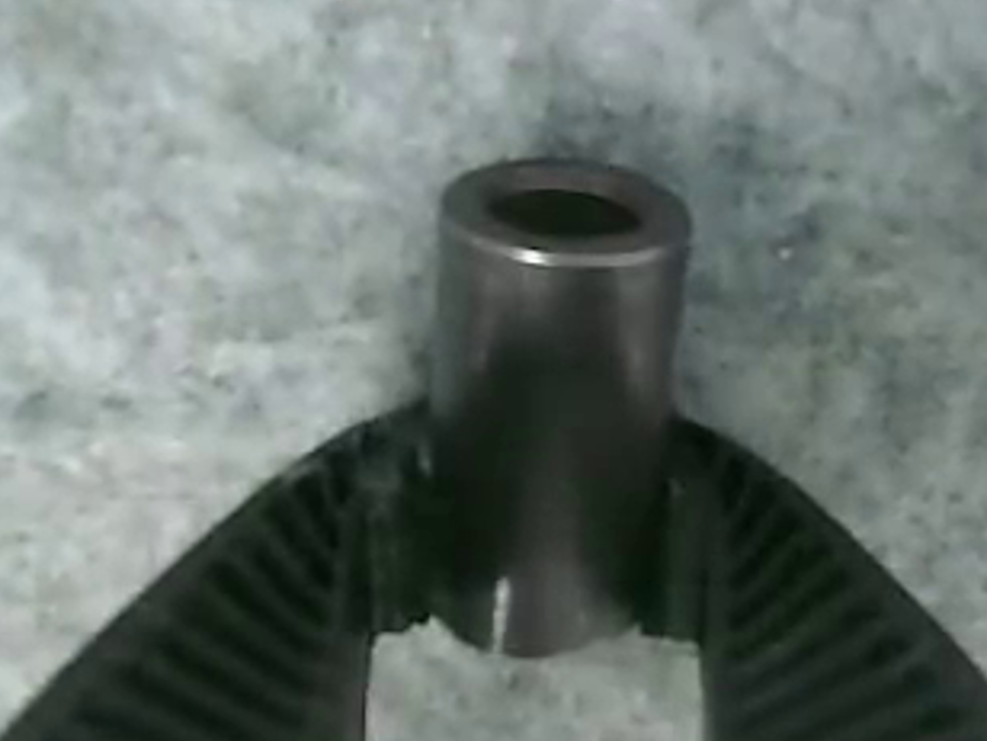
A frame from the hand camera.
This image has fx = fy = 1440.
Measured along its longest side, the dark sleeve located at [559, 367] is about 3.8 cm.
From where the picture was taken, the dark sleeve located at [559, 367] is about 10.2 cm away.
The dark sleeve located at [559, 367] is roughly 1.8 cm across.
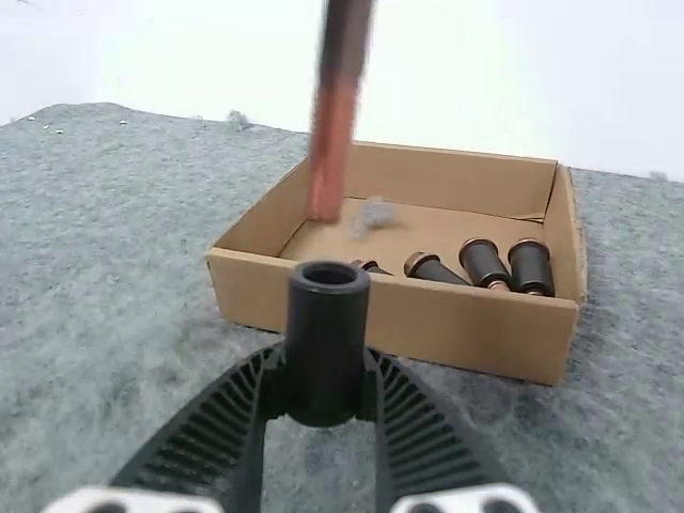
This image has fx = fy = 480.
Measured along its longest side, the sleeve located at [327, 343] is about 3.9 cm.
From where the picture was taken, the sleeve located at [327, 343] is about 10.5 cm away.
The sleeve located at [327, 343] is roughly 1.8 cm across.
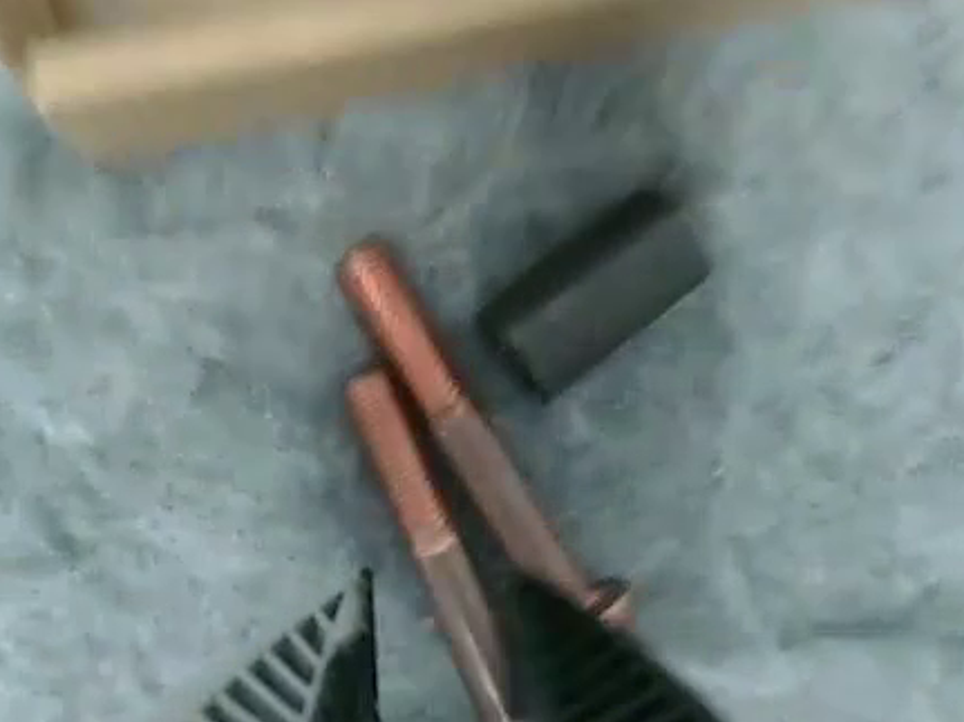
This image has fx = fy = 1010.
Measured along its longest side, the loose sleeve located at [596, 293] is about 3.3 cm.
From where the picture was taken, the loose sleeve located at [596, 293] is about 14.0 cm away.
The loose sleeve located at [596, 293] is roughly 1.7 cm across.
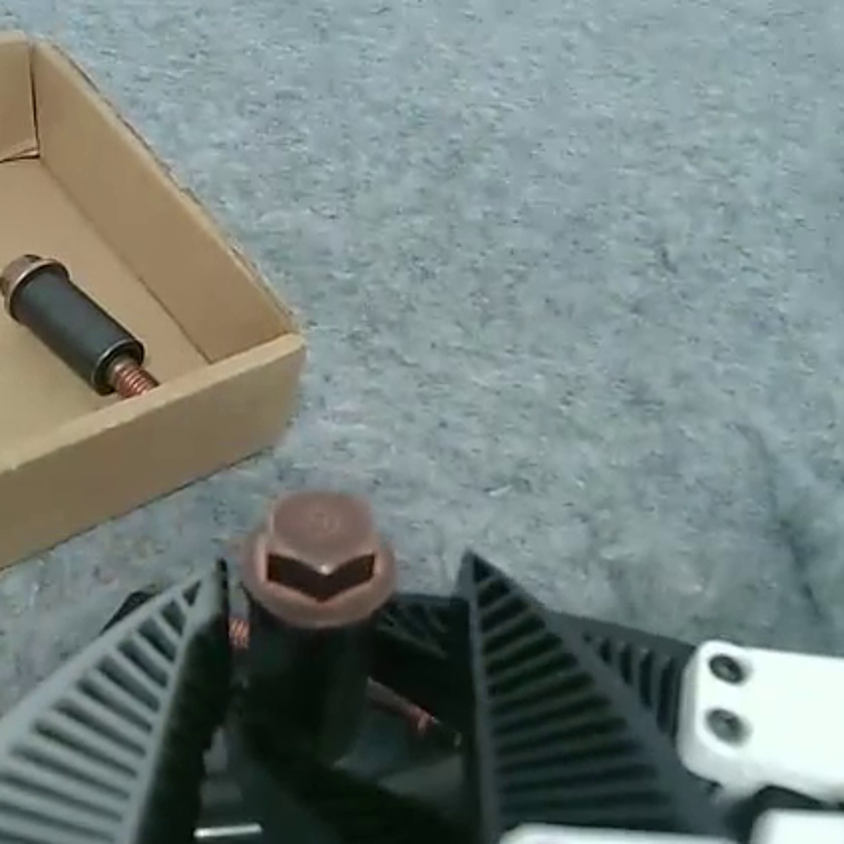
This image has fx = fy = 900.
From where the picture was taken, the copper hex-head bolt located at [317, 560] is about 10.7 cm away.
